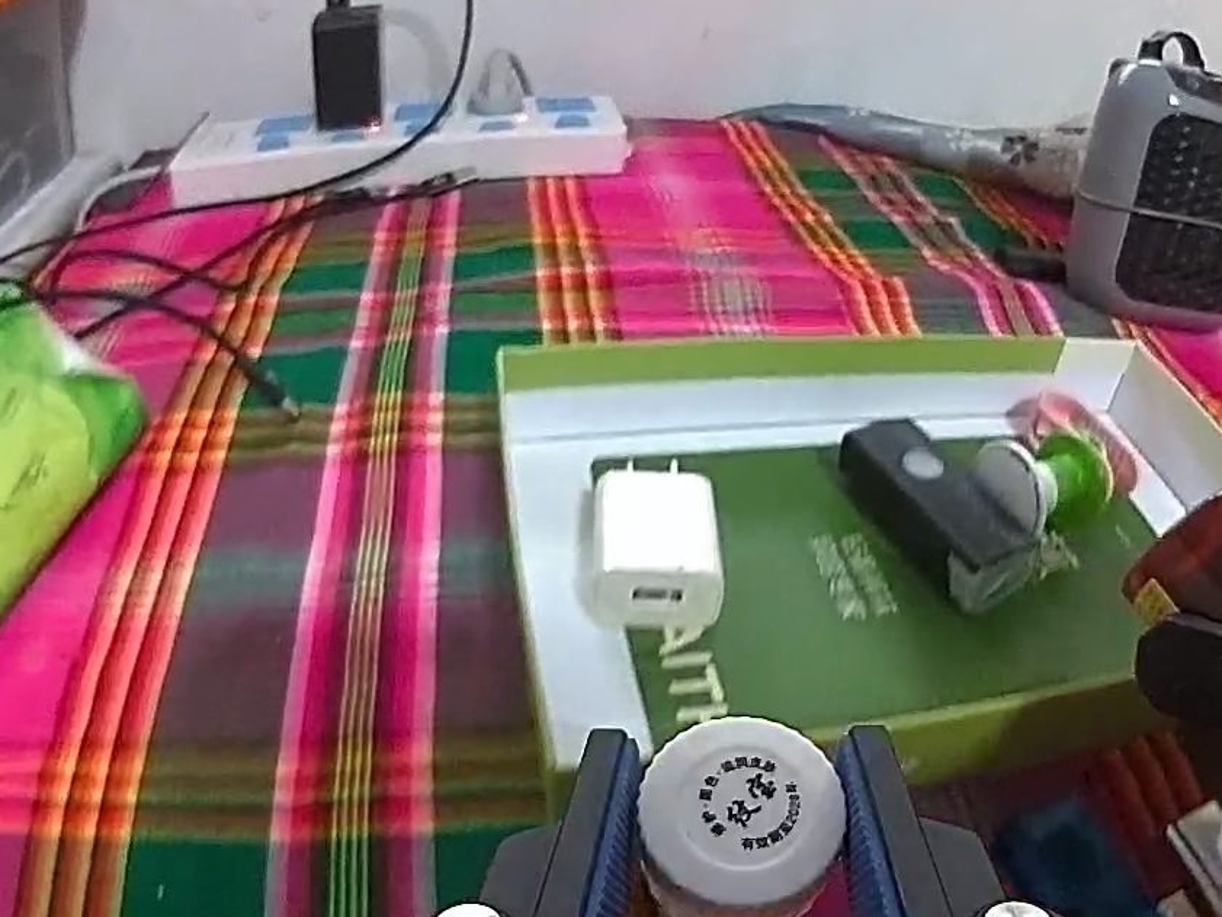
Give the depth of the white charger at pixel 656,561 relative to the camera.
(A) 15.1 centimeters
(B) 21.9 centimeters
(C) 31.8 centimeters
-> B
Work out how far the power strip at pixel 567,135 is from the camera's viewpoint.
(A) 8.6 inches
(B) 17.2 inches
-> B
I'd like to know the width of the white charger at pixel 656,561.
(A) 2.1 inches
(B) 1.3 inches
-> B
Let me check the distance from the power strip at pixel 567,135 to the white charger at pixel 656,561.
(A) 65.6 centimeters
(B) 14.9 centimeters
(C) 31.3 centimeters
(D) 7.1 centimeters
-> C
